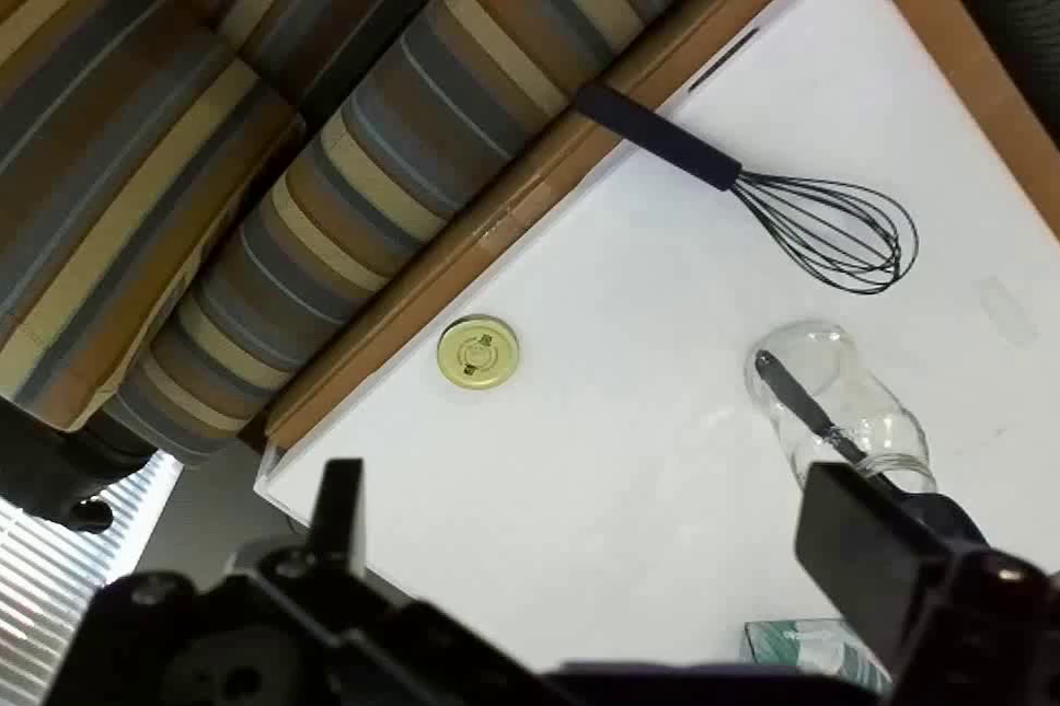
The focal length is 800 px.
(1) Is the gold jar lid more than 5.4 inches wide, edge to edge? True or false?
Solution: False
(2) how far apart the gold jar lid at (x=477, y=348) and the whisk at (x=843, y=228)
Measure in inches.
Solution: 11.3
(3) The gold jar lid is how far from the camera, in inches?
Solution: 25.7
